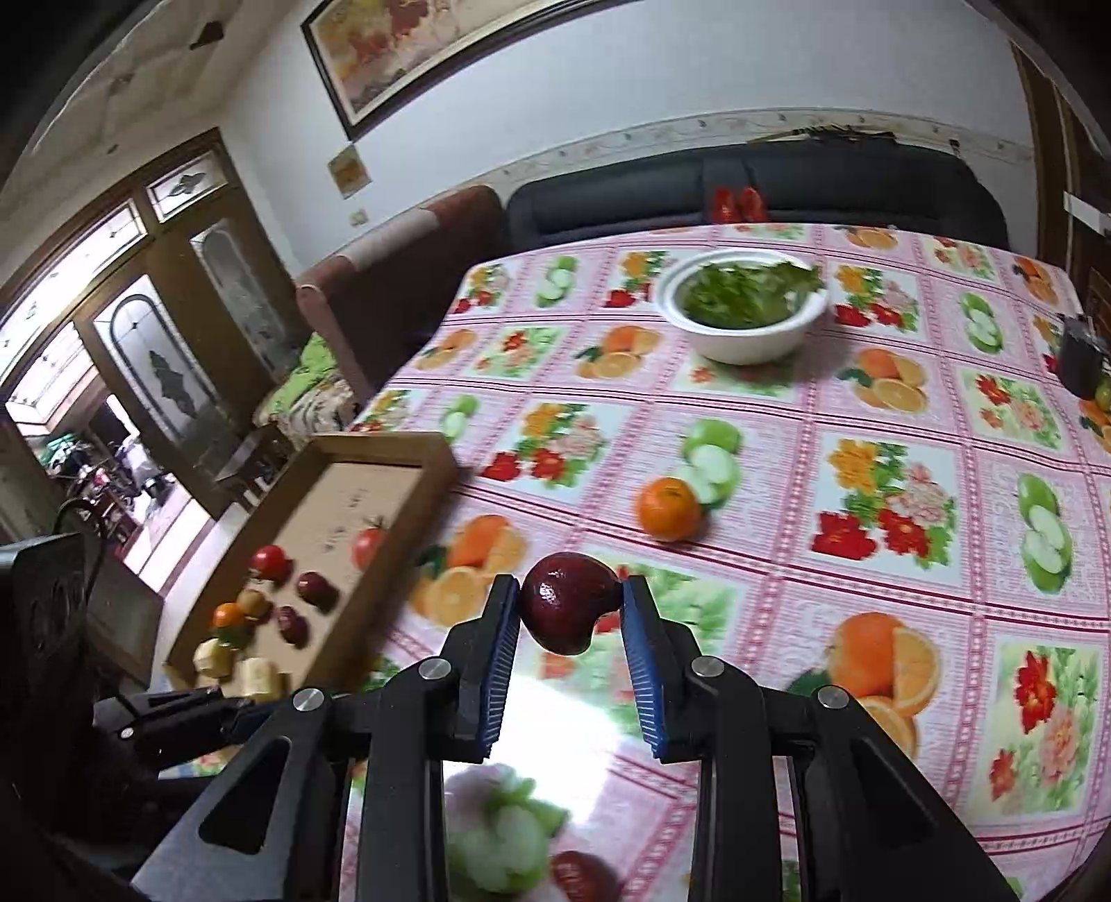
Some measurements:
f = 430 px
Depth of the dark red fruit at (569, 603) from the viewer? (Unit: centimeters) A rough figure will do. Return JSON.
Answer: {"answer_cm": 11}
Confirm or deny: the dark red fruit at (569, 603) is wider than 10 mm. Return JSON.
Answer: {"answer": true}
